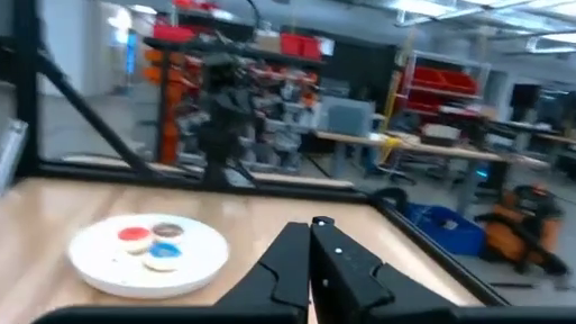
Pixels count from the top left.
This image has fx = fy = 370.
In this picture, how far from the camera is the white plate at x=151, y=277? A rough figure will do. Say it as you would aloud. Forty-one centimetres
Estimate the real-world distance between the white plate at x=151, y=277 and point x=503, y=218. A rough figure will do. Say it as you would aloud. Two hundred sixty-two centimetres
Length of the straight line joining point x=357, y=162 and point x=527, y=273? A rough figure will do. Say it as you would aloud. One hundred seventy-three centimetres
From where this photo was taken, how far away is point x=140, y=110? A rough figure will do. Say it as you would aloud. Two hundred sixty-seven centimetres
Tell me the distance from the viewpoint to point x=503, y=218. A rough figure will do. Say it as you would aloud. Two hundred forty-eight centimetres
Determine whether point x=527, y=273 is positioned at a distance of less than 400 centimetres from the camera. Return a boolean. True
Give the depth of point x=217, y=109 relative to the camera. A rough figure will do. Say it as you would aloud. Fifty-six centimetres
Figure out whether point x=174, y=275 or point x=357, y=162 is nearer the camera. Point x=174, y=275
